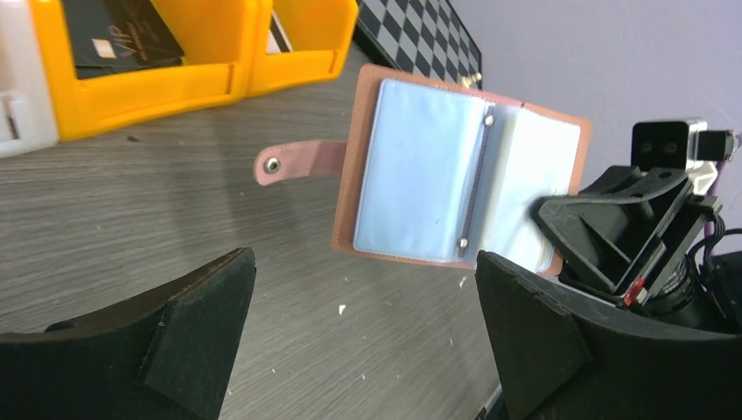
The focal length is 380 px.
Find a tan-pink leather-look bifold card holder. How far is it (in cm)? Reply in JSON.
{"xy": [454, 153], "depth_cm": 20.5}
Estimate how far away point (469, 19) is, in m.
0.77
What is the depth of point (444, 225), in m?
0.21
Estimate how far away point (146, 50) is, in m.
0.24
